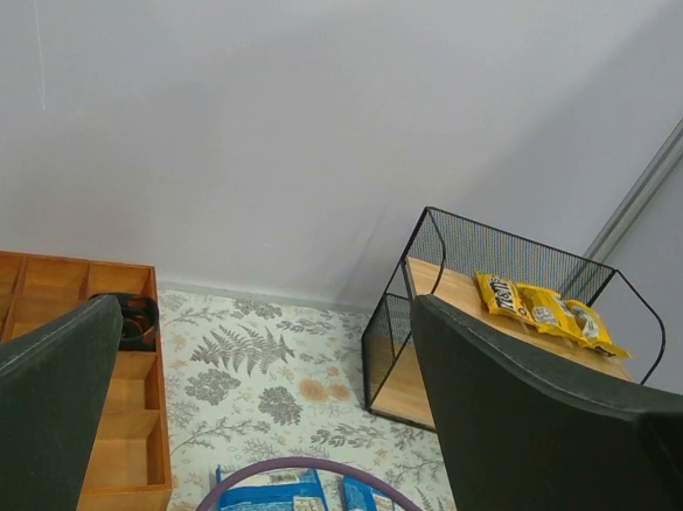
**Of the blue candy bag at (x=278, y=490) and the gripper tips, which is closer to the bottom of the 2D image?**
The blue candy bag at (x=278, y=490)

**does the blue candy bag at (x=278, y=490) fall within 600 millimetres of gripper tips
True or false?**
True

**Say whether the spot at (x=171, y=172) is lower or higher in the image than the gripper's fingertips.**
Higher

